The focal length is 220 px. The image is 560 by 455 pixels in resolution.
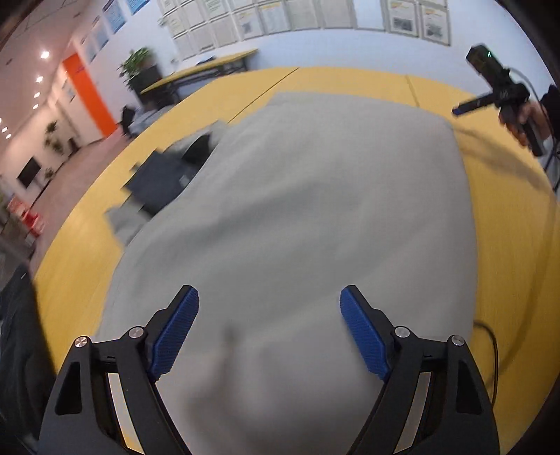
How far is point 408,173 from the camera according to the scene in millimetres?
207

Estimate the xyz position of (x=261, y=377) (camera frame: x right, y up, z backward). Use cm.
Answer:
(-0.6, -10.1, -12.5)

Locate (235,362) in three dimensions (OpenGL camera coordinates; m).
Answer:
(-0.025, -0.095, -0.135)

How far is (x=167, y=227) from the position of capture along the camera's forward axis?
22.2cm

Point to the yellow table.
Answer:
(350,81)

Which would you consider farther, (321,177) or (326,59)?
(326,59)

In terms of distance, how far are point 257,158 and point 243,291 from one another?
6.59 inches

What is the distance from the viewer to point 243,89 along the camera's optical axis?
539 mm

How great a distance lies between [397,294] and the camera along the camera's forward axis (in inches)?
5.47

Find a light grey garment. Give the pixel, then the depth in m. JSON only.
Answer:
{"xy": [315, 210], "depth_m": 0.202}

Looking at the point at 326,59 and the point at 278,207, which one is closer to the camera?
the point at 278,207

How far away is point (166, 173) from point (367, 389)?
34.9 cm

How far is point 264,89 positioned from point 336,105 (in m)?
0.281

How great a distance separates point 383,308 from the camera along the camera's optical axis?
0.447 ft

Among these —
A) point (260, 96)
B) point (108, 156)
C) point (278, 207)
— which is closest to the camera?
point (278, 207)

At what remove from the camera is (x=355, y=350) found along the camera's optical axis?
0.124 meters

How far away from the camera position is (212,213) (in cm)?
22.1

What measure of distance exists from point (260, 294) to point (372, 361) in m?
0.108

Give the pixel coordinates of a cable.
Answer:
[496,362]

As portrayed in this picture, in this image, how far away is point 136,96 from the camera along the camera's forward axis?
1.969 m
